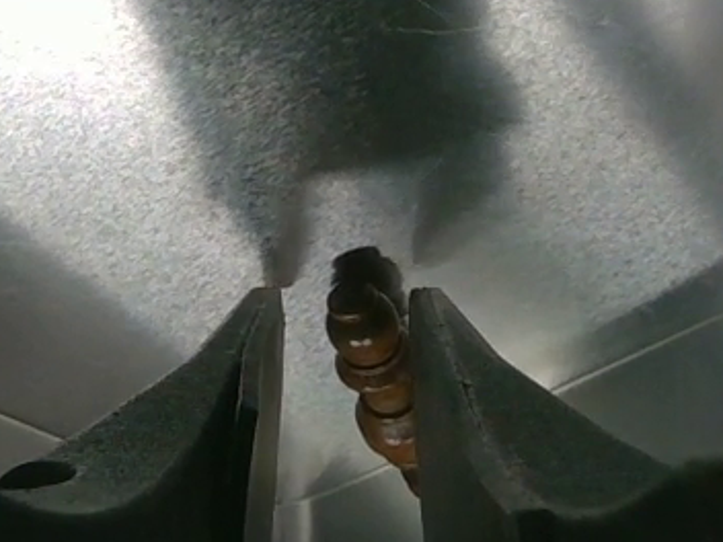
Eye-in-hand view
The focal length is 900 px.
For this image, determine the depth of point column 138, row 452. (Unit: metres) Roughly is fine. It's roughly 0.08 metres from the lens.
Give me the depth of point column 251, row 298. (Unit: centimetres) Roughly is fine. Depth: 13 centimetres.
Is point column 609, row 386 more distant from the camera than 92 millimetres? Yes
